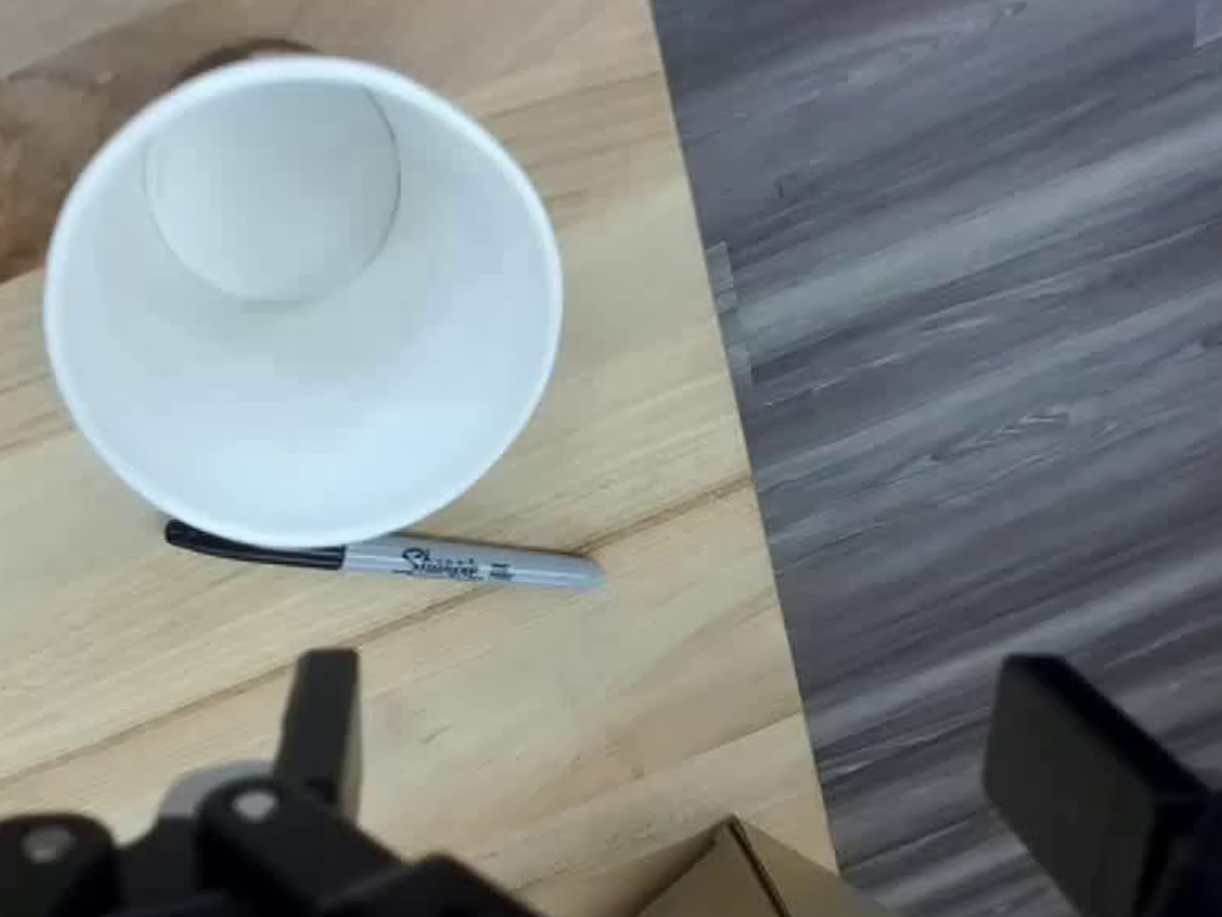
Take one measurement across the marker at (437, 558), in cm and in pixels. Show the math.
Actual span ~ 13.6 cm
Edge pixels: (164, 536), (602, 572)
Span in pixels = sqrt((602 - 164)**2 + (572 - 536)**2) = 439 px
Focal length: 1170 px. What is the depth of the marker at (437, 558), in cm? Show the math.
Depth = focal length * actual span / span in pixels = 1170 * 13.6 / 439 = 36.2 cm
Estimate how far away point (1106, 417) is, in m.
1.528
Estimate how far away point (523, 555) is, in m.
0.365
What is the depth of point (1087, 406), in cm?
151.0
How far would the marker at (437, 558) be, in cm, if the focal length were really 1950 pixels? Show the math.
Depth = focal length * actual span / span in pixels = 1950 * 13.6 / 439 = 60.4 cm
